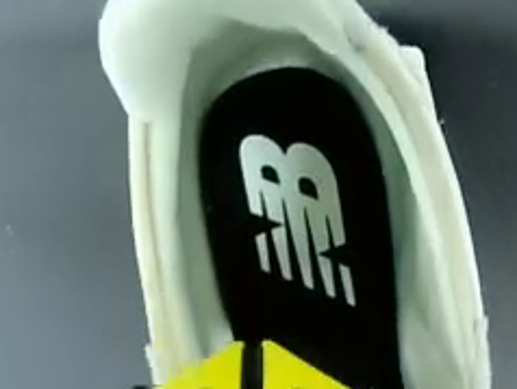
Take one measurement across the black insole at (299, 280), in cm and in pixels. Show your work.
Physical span ≈ 5.4 cm
Endpoints: (221, 295), (392, 263)
Apparent span = sqrt((392 - 221)^2 + (295 - 263)^2) = 174 px
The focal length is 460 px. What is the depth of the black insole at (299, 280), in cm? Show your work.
Depth = focal length * physical span / apparent span = 460 * 5.4 / 174 = 14.3 cm
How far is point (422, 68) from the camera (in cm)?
16.3
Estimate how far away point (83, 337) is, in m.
0.22
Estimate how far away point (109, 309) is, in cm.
21.3
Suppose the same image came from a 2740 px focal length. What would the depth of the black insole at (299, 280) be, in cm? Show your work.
Depth = focal length * physical span / apparent span = 2740 * 5.4 / 174 = 85.0 cm
